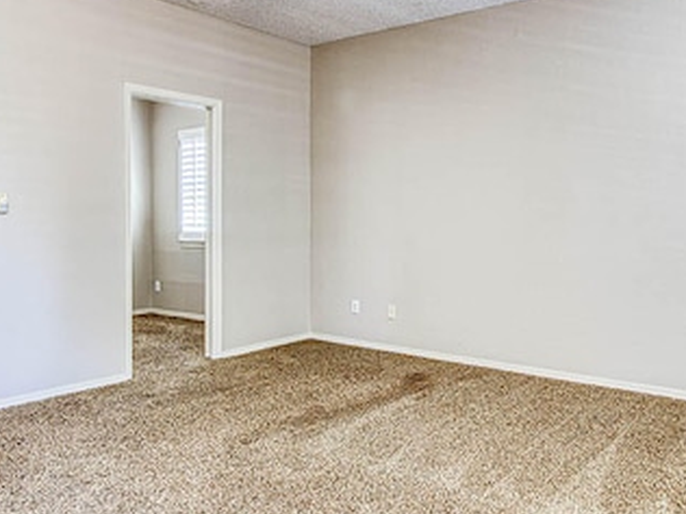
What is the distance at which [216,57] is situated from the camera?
5.01m

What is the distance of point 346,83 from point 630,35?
7.84 feet

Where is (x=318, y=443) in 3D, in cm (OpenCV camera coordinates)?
(-12, 93, 332)

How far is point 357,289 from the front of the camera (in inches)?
224

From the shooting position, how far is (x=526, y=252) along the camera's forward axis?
15.4 feet

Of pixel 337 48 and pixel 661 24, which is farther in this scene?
pixel 337 48

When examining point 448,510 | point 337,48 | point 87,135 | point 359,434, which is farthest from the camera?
point 337,48

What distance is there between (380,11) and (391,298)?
230 centimetres

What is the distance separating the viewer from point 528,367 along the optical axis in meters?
4.70

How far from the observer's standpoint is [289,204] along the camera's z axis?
18.9 ft

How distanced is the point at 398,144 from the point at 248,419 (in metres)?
2.68

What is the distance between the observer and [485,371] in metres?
4.75

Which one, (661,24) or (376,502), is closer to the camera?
(376,502)

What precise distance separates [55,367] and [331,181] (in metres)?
2.75

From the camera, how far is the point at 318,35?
5478 mm

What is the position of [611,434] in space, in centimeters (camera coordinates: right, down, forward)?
(141, 93, 344)

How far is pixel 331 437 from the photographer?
341cm

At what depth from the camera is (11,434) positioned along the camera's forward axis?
344 cm

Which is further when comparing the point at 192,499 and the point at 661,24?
the point at 661,24

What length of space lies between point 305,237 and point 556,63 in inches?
104

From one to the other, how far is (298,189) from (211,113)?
1.11m

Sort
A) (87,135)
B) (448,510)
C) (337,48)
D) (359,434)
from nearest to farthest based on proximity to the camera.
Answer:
(448,510), (359,434), (87,135), (337,48)

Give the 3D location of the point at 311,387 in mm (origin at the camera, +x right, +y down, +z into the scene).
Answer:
(-208, 861, 4378)
